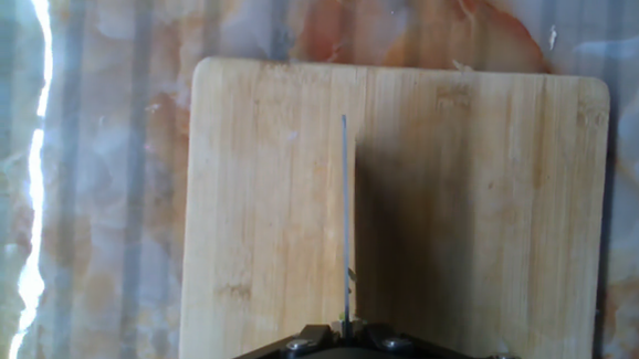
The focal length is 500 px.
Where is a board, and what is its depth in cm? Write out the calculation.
Location: (475, 221)
Edges: (187, 213), (599, 240)
Size in the image = sqrt((599 - 187)^2 + (240 - 213)^2) = 413 px
Real size: about 23.4 cm
Distance = focal length * real size / size in the image = 500 * 23.4 / 413 = 28.3 cm
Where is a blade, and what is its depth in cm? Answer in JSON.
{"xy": [345, 199], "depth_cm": 28.2}
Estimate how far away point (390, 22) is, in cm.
29.7
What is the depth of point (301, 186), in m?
0.281
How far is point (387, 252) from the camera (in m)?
0.284
